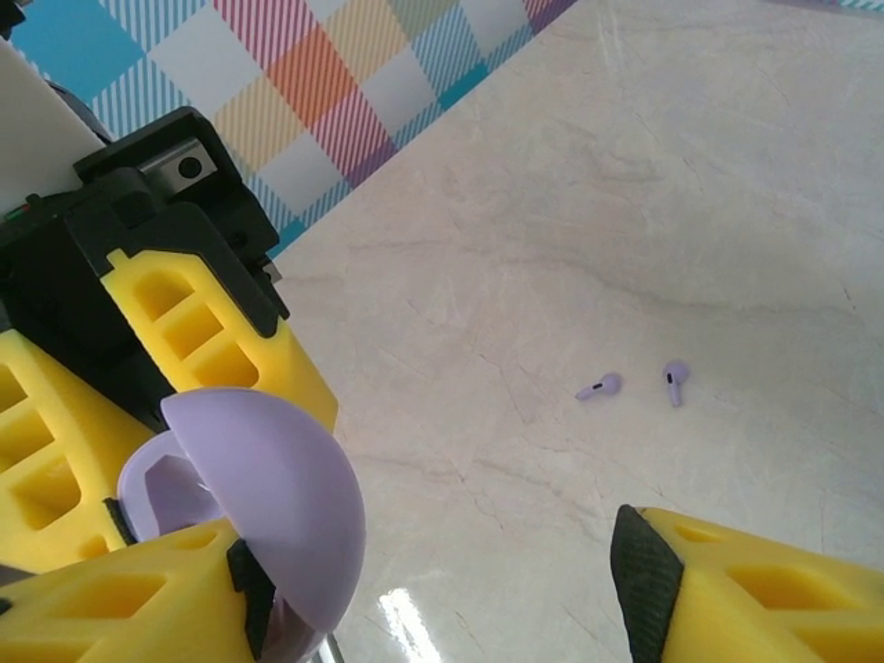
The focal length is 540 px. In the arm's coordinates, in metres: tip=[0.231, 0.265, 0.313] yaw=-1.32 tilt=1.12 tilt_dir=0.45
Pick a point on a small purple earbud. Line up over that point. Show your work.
Small purple earbud: pixel (677, 372)
Spot straight below the gripper: below the picture
Error right in the picture ≈ 0.066 m
Error up in the picture ≈ 0.185 m
Picture right, in the arm's axes = (cos(yaw), sin(yaw)) = (cos(-1.32), sin(-1.32)) = (0.248, -0.969)
Picture up, in the arm's axes = (-sin(yaw), cos(yaw)) = (0.969, 0.248)
Move = error right × picture right + error up × picture up = 0.066 × (0.248, -0.969) + 0.185 × (0.969, 0.248) = (0.196, -0.018) m
Goal = tip + move = (0.231, 0.265) + (0.196, -0.018) = (0.427, 0.247) m
Distance to move = √(0.196² + (-0.018)²) = 0.197 m
Lined up before the move (within 0.02 m)? 0.197 ≥ 0.02, so no
